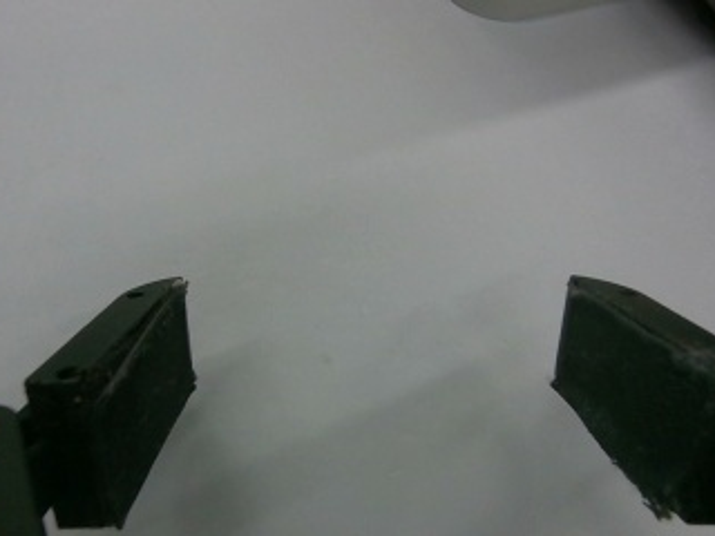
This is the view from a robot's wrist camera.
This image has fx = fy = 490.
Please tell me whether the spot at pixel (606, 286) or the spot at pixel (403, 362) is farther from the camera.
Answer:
The spot at pixel (403, 362).
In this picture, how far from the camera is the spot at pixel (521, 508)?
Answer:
4.2 inches.
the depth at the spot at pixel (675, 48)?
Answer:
8.4 inches.
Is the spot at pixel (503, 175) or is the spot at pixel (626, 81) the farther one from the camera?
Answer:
The spot at pixel (626, 81).
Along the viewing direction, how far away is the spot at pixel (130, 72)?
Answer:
6.4 inches.
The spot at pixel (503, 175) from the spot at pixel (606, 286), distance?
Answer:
2.9 inches.
